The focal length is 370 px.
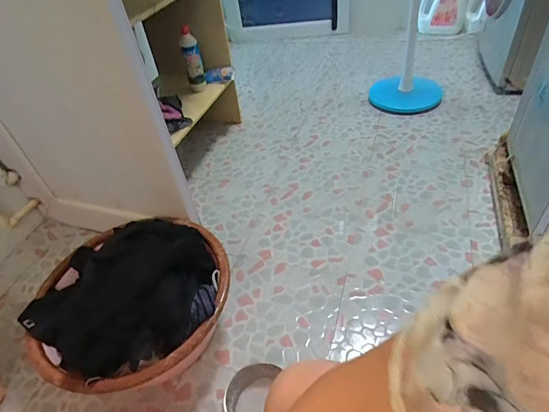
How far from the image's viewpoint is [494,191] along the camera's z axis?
1066 mm

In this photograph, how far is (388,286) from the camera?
0.888 metres

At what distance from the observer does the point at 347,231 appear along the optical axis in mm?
1021

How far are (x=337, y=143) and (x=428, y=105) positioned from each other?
0.502 metres

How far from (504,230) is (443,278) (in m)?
0.234

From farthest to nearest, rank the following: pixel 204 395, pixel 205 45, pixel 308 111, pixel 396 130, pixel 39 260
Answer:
pixel 308 111 > pixel 396 130 > pixel 205 45 > pixel 39 260 > pixel 204 395

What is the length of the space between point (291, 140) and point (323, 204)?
37.1 centimetres

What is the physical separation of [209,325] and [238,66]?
1.527 meters

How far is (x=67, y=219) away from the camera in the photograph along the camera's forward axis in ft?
3.687

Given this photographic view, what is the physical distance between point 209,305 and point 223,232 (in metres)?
0.398

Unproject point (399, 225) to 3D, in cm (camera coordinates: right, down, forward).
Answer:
(34.7, 5.5, 101.7)

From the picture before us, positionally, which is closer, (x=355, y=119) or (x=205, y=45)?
(x=205, y=45)

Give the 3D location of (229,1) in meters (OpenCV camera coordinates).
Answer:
(-0.218, -0.997, 1.778)

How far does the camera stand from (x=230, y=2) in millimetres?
1774

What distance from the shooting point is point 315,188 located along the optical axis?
116.4 cm

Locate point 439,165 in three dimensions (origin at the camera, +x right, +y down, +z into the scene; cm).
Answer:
(54.7, -13.3, 120.9)

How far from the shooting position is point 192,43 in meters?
1.123

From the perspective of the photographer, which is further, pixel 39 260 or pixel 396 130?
pixel 396 130

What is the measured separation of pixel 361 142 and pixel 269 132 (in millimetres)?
357

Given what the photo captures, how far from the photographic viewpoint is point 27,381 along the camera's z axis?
31.45 inches

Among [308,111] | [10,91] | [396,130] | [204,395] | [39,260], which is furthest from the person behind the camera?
[308,111]

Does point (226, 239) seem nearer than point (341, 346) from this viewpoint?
No

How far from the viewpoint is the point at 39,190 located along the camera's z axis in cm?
106.0
